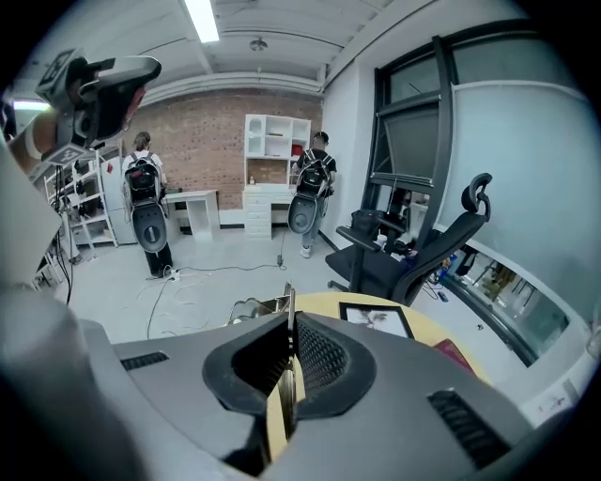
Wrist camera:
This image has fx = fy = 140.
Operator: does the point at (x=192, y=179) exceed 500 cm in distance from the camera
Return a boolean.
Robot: false
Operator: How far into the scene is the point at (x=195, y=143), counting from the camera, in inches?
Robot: 70.2 in
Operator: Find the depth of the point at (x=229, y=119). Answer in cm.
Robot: 176.9 cm
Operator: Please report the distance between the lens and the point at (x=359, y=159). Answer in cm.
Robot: 147.0 cm
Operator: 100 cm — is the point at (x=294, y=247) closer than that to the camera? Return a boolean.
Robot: false
